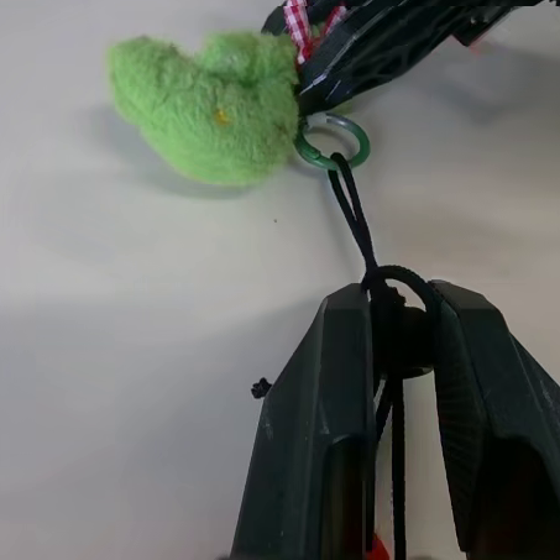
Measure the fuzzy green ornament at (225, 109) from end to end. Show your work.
Real span ≈ 4.3 cm
Edges: (121, 114), (296, 106)
Apparent span = sqrt((296 - 121)^2 + (114 - 106)^2) = 175 px
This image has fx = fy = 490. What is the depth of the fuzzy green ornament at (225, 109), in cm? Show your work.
Depth = focal length * real span / apparent span = 490 * 4.3 / 175 = 12.0 cm
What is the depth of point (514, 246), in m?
0.14
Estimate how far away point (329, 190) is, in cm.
14.1
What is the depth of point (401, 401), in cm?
10.0
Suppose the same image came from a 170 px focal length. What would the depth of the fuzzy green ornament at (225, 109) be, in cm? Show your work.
Depth = focal length * real span / apparent span = 170 * 4.3 / 175 = 4.2 cm
